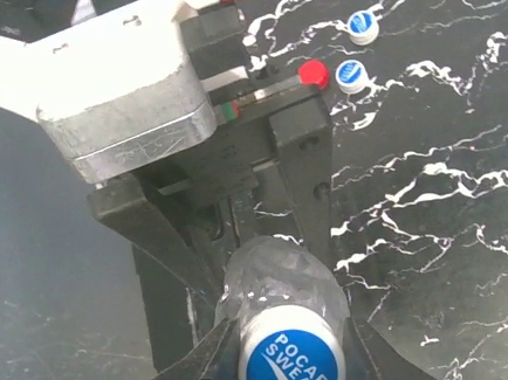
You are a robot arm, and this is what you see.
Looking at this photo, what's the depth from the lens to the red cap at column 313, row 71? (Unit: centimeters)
53.0

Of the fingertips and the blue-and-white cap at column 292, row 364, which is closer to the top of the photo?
the fingertips

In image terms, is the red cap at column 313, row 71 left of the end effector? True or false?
false

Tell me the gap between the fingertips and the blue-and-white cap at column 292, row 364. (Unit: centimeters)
2.1

